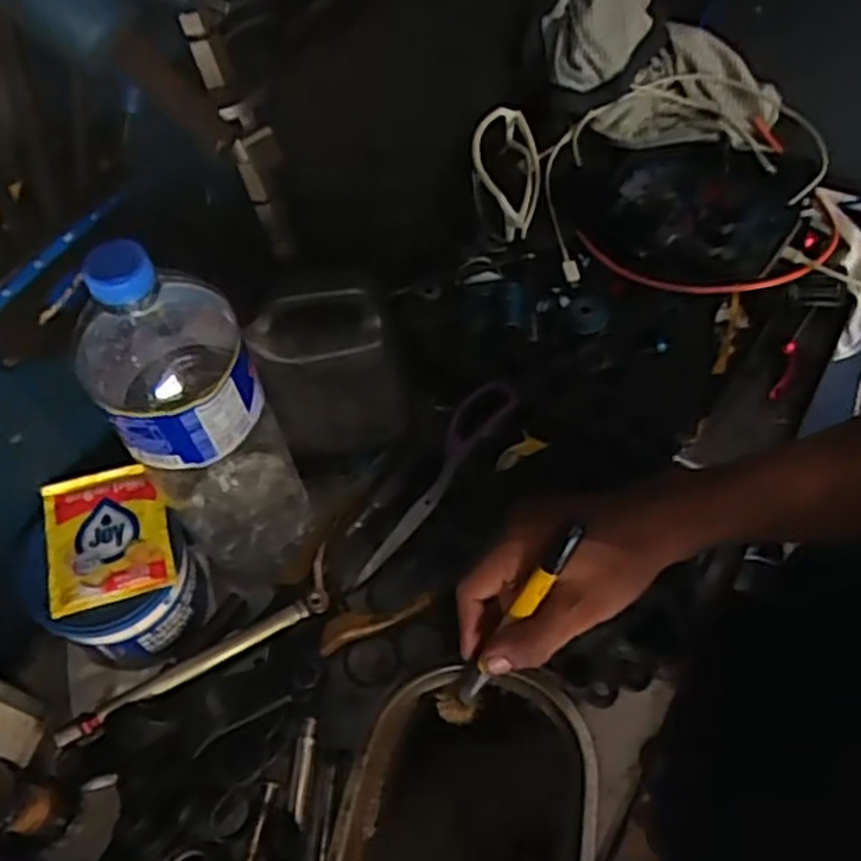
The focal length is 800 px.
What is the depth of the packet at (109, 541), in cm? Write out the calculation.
Endpoints: (45, 553), (167, 523)
True span ≈ 8.4 cm
Span in pixels = √((167 − 45)² + (553 − 523)²) = 126 px
Distance = focal length × true span / span in pixels = 800 × 8.4 / 126 = 53.3 cm
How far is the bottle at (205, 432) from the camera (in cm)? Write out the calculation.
Endpoints: (90, 251), (299, 548)
True span ≈ 23.0 cm
Span in pixels = √((299 − 90)² + (548 − 251)²) = 363 px
Distance = focal length × true span / span in pixels = 800 × 23.0 / 363 = 50.7 cm
